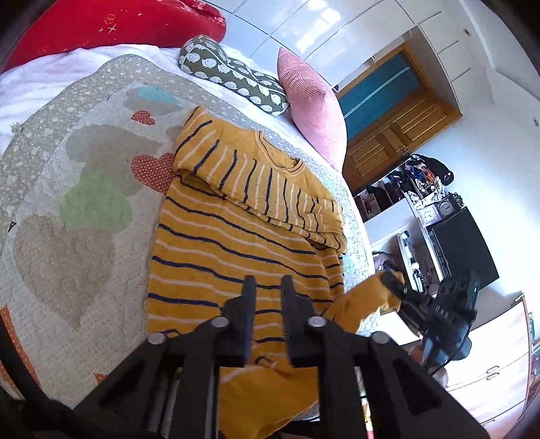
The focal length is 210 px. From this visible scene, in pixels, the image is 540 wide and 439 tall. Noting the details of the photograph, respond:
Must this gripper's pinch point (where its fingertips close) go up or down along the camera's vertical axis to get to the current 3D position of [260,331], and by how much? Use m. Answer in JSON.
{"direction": "down", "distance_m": 0.088}

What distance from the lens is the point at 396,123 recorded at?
2325 millimetres

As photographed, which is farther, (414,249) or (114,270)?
(414,249)

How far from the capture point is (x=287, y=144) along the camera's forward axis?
0.589 meters

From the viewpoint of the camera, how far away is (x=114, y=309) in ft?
0.468

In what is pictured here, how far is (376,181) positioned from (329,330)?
8.442ft

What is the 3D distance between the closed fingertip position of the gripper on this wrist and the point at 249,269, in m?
0.139

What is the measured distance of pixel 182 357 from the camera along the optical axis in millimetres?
63

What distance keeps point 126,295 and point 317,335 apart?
18.0cm

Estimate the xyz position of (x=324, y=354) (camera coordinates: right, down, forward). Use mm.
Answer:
(20, 45, 62)

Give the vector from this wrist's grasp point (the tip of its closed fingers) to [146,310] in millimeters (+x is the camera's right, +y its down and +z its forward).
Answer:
(-119, 46, 35)

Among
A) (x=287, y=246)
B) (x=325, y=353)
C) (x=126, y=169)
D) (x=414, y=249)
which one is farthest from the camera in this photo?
(x=414, y=249)

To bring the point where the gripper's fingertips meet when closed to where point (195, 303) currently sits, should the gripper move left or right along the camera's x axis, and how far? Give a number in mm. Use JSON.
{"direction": "left", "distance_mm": 74}

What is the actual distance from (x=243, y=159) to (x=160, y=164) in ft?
0.459

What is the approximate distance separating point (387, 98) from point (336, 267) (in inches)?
132.35

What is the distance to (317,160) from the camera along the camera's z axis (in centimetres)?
68.5

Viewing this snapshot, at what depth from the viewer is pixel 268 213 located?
327 mm

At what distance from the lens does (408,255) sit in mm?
1391

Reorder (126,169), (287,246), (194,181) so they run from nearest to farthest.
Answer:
(126,169) → (194,181) → (287,246)

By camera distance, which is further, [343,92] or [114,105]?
[343,92]

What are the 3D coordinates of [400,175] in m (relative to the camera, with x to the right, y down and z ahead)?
(1.472, -0.585, 1.931)

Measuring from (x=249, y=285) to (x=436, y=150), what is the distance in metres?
2.745

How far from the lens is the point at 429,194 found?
1.560m

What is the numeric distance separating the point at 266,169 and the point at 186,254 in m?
0.237

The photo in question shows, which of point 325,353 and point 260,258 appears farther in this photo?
point 260,258

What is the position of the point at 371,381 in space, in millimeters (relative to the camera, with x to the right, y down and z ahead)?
(38, 57, 54)

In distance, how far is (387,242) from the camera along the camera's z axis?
5.302 ft
